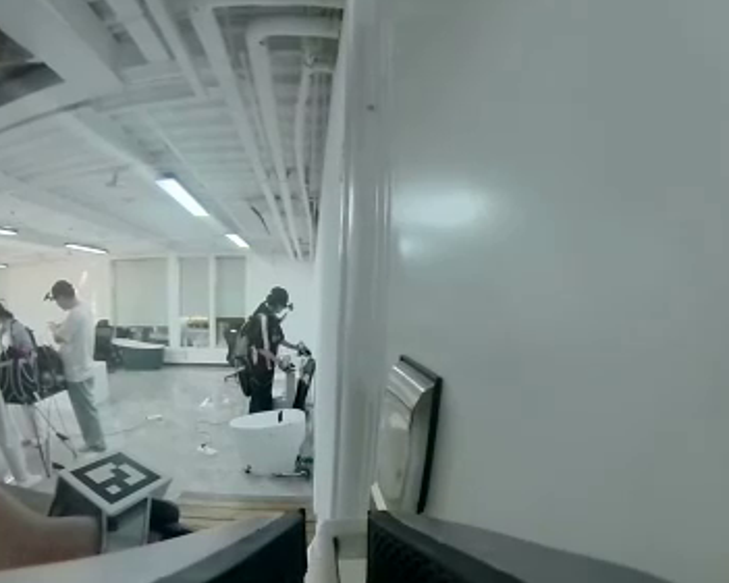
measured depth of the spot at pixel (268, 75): 1309 mm
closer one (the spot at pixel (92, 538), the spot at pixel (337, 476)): the spot at pixel (92, 538)
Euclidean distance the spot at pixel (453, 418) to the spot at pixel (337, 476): 284 mm
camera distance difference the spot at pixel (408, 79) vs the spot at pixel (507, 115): 125 mm
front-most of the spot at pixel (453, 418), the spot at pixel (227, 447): the spot at pixel (453, 418)
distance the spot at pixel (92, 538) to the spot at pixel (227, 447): 3162 mm
